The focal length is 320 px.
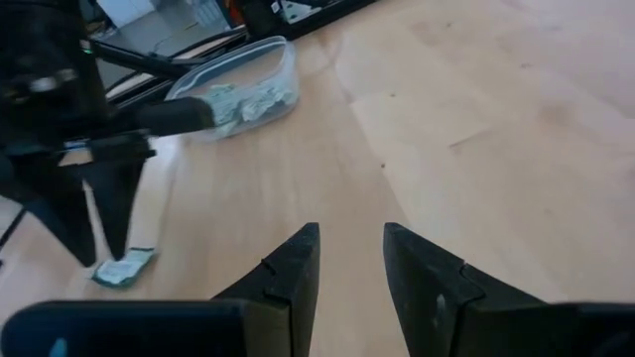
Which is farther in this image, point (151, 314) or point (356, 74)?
point (356, 74)

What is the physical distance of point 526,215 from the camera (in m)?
0.17

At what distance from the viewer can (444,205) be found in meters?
0.19

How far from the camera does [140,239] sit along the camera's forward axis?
28.1cm

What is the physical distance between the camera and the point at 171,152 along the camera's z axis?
0.37m

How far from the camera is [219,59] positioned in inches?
14.98

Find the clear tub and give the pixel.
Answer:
(243,88)

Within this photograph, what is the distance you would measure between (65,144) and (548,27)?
0.37 meters

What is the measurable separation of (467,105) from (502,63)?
0.06m

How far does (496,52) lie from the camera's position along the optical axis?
0.27 m

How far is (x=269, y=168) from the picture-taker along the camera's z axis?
0.926 feet

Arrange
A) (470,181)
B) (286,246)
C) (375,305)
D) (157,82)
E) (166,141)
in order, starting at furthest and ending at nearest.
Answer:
(157,82) → (166,141) → (470,181) → (375,305) → (286,246)

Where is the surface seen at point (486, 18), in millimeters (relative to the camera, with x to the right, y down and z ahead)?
(165, -160, 314)

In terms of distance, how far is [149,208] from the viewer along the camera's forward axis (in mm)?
308

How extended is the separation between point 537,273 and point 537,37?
214mm

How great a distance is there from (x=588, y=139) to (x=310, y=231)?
0.619 ft

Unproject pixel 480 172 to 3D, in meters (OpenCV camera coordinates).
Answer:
(0.100, -0.006, 0.199)

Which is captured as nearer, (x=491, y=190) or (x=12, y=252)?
(x=491, y=190)
